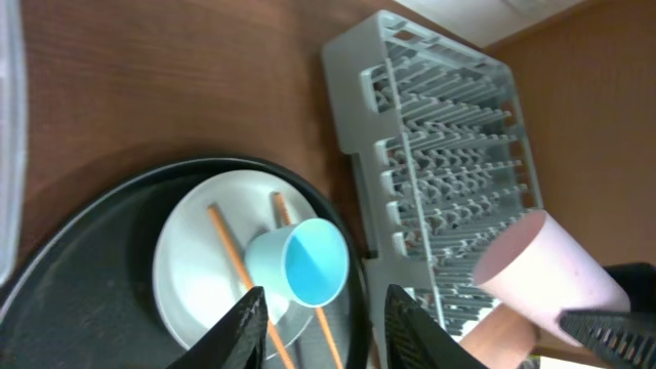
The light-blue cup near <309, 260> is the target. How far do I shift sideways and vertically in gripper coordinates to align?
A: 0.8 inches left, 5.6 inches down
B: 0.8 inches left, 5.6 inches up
A
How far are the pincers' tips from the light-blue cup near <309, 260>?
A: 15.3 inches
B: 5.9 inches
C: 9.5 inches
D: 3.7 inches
C
